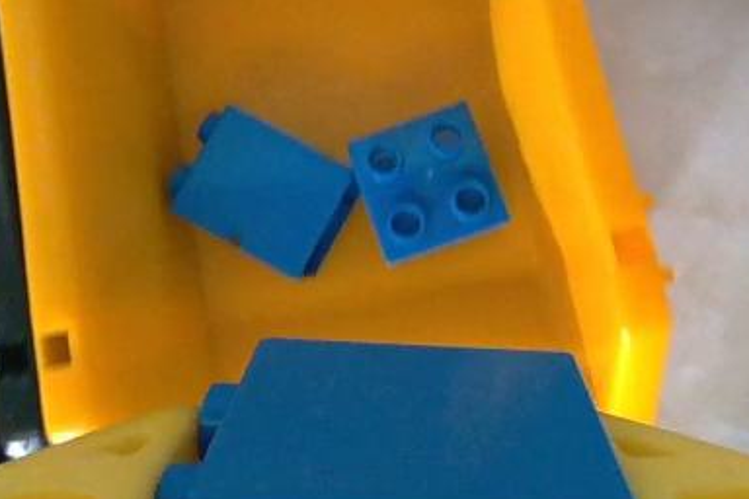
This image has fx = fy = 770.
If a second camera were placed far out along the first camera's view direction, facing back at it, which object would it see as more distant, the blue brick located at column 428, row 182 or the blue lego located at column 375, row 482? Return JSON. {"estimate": "the blue lego"}
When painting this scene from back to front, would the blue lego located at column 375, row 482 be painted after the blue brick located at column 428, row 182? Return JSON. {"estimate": "yes"}
